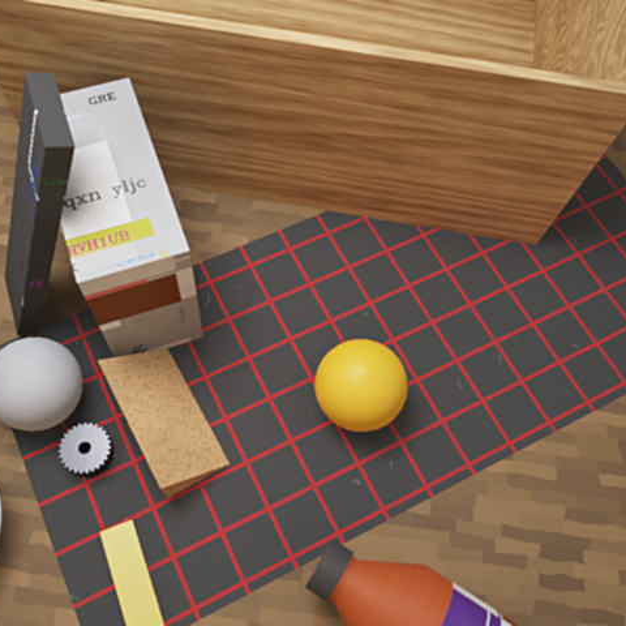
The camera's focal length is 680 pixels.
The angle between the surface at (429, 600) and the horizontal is 23 deg.
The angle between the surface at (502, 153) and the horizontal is 90 deg.
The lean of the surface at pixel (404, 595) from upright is 57 deg.
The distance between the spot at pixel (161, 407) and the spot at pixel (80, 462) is 5.8 centimetres.
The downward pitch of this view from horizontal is 65 deg.
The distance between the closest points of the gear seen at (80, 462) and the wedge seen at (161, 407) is 1.4 centimetres.
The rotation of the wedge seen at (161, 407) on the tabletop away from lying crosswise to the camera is 59 deg.
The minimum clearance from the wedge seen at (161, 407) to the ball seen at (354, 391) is 6.8 centimetres.
